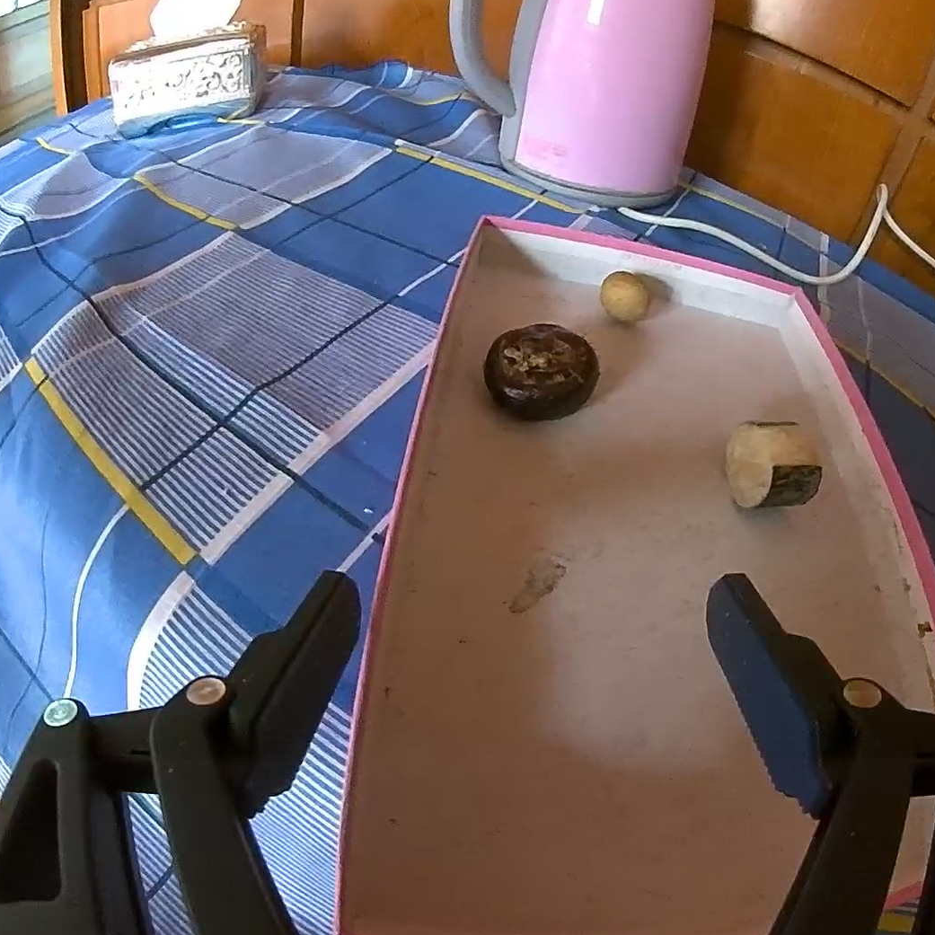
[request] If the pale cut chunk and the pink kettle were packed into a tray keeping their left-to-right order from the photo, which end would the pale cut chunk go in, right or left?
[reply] Right
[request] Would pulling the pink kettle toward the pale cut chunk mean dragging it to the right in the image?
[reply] Yes
